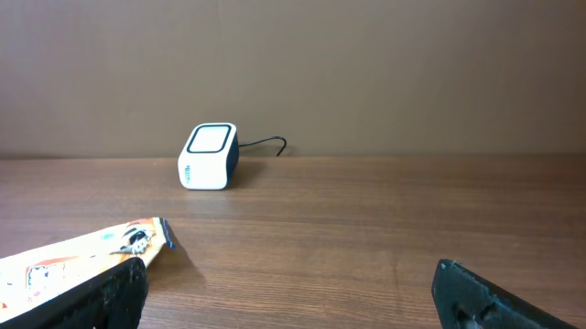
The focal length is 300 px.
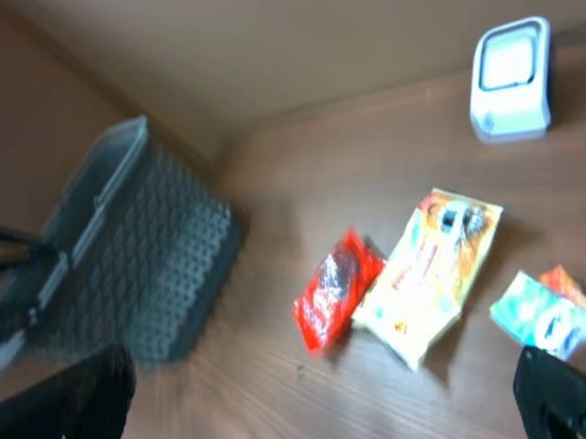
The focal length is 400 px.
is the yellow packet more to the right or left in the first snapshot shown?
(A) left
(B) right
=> A
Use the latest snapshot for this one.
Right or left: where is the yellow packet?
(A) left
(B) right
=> B
